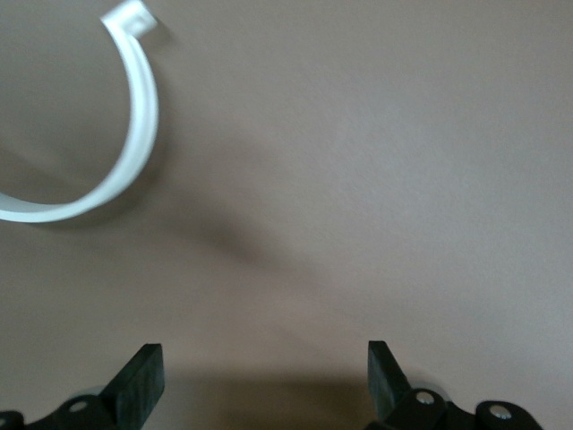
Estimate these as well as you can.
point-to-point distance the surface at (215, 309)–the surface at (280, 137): 14.3 cm
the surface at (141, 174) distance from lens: 24.6 cm
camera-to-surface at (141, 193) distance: 24.9 cm
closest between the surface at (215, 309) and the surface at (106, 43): the surface at (106, 43)
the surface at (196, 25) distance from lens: 22.7 cm
